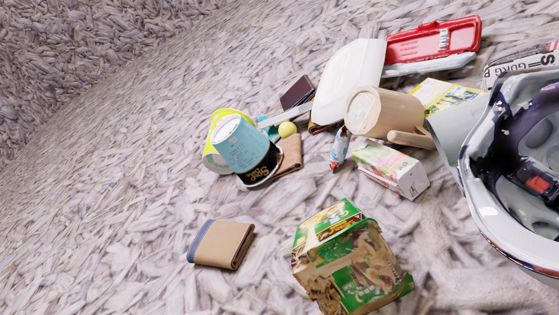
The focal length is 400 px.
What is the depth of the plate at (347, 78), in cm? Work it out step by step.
Edge pixels: (310, 115), (387, 44)
True span: about 21.7 cm
Span in pixels = sqrt((387 - 310)^2 + (115 - 44)^2) = 105 px
Distance = focal length * true span / span in pixels = 400 * 21.7 / 105 = 82.7 cm
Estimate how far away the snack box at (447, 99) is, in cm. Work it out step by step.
Edge pixels: (425, 117), (486, 92)
True span: about 11.0 cm
Span in pixels = sqrt((486 - 425)^2 + (117 - 92)^2) = 66 px
Distance = focal length * true span / span in pixels = 400 * 11.0 / 66 = 66.7 cm
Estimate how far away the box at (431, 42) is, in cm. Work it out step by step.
Edge pixels: (385, 55), (480, 40)
True span: about 19.3 cm
Span in pixels = sqrt((480 - 385)^2 + (55 - 40)^2) = 96 px
Distance = focal length * true span / span in pixels = 400 * 19.3 / 96 = 80.4 cm
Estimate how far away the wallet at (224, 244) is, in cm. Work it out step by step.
Edge pixels: (193, 240), (248, 249)
True span: about 9.8 cm
Span in pixels = sqrt((248 - 193)^2 + (249 - 240)^2) = 56 px
Distance = focal length * true span / span in pixels = 400 * 9.8 / 56 = 70.0 cm
